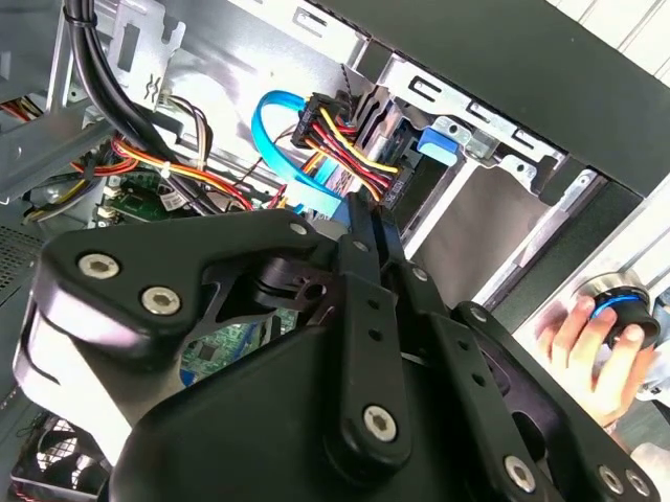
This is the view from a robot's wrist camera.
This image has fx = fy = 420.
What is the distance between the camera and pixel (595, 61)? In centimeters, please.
Somewhere near 14 centimeters.
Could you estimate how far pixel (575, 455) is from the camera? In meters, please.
Its depth is about 0.08 meters.
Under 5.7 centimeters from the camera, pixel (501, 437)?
no
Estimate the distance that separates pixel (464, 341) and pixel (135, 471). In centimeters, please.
About 7 centimeters, straight-line.
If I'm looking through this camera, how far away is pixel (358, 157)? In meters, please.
Maybe 0.18 meters.
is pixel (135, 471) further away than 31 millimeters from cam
yes
